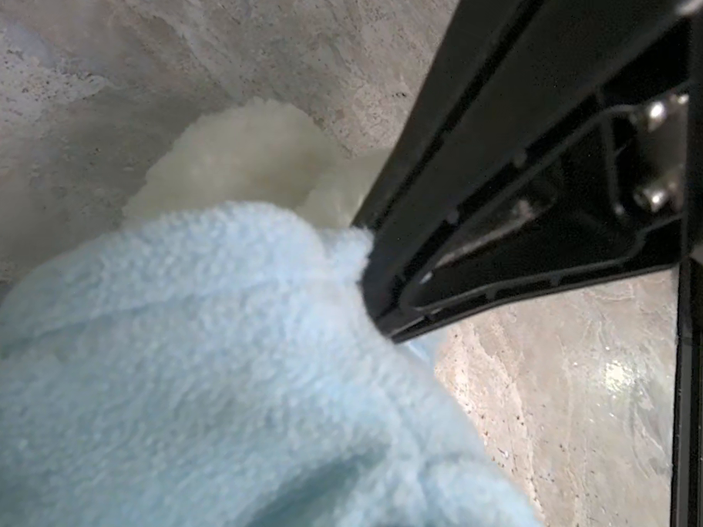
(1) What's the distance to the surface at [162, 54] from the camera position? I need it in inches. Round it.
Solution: Depth: 10 in.
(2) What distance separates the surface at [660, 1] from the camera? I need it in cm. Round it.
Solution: 7 cm from the camera.
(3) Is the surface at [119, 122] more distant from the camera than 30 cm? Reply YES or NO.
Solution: NO
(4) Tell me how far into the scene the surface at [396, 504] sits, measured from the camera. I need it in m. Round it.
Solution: The camera is 0.07 m from the surface at [396, 504].
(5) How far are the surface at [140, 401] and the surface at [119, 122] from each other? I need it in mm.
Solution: Straight line: 178 mm.
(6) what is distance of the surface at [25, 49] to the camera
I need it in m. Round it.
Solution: 0.23 m.
